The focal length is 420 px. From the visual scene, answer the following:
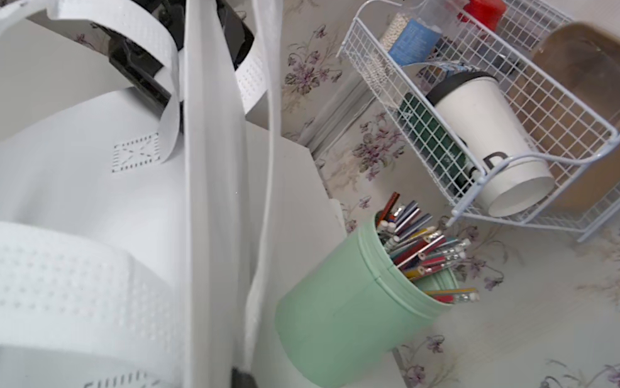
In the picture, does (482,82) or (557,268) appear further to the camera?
(557,268)

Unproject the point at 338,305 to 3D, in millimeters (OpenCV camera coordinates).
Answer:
(22, 97, 430)

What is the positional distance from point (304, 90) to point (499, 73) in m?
0.37

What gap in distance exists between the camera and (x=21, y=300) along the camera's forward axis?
7.7cm

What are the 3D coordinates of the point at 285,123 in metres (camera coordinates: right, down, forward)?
(-0.054, -0.133, 0.850)

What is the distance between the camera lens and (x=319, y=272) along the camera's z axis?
457 millimetres

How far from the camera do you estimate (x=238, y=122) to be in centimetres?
14.4

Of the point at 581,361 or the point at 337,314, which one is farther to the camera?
the point at 581,361

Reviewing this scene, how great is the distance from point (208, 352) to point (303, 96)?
76.4cm

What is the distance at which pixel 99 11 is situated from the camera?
16.6cm

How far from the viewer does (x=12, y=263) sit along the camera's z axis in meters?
0.08

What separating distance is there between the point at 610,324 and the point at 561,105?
0.696 ft

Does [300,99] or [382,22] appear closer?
[382,22]

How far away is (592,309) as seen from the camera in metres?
0.52

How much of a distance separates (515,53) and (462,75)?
0.246 ft

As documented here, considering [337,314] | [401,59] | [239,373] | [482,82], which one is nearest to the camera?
[239,373]

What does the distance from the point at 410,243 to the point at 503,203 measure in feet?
0.29

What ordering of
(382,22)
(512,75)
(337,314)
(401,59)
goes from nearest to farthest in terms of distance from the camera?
(337,314), (512,75), (401,59), (382,22)

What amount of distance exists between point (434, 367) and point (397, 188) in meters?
0.25

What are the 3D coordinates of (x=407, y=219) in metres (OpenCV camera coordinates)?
(0.095, 0.022, 0.476)

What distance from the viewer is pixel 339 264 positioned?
43.7cm

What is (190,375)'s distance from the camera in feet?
0.25

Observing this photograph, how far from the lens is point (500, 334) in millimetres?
573
